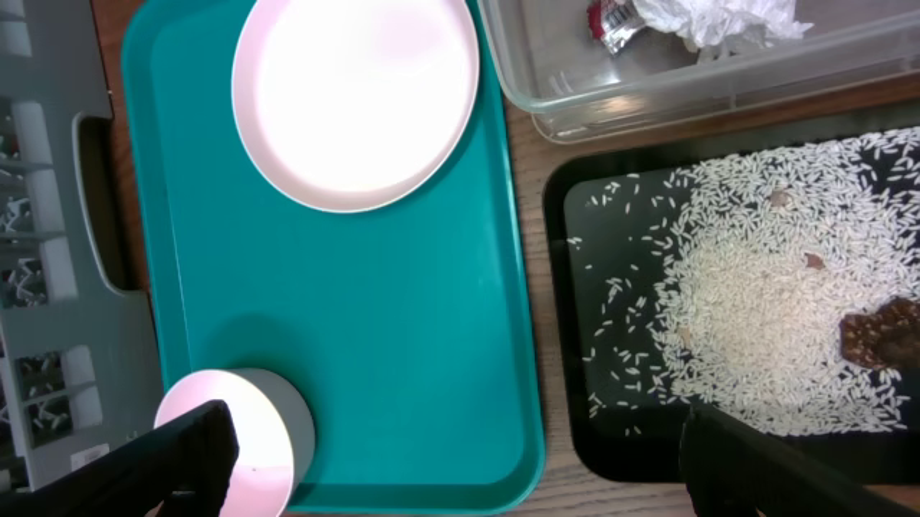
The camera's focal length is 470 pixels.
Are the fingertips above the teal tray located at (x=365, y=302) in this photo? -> no
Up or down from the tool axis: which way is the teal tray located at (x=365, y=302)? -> down
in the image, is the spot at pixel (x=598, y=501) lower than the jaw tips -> yes
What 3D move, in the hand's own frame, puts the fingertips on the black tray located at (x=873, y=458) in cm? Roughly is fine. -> 23 to the right, 14 down, 12 forward
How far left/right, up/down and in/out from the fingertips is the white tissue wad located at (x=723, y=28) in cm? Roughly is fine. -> 13 to the right, 8 up, 17 forward
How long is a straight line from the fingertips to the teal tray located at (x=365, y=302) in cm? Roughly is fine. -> 26
